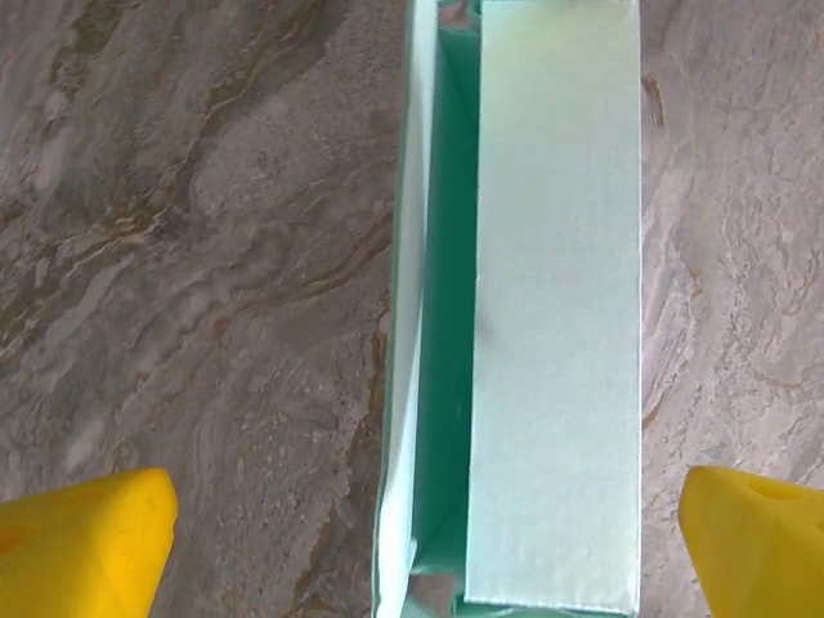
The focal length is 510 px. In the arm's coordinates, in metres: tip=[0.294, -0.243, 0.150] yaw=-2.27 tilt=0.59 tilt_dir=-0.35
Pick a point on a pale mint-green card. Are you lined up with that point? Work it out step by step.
Pale mint-green card: pixel (510, 496)
Spot straight below the gripper: (494, 419)
Error right in the image ≈ 0.014 m
Error up in the image ≈ -0.004 m
Image right, in the arm's axes = (cos(yaw), sin(yaw)) = (cos(-2.27), sin(-2.27)) = (-0.644, -0.765)
Image up, in the arm's axes = (-sin(yaw), cos(yaw)) = (0.765, -0.644)
Move = error right * image right + error up * image up = 0.014 * (-0.644, -0.765) + (-0.004) * (0.765, -0.644) = (-0.012, -0.008) m
New position = tip + move = (0.294, -0.243) + (-0.012, -0.008) = (0.282, -0.251) m
Length of the move = sqrt((-0.012)^2 + (-0.008)^2) = 0.014 m
Lined up (within 0.02 m)? 0.014 < 0.02, so yes
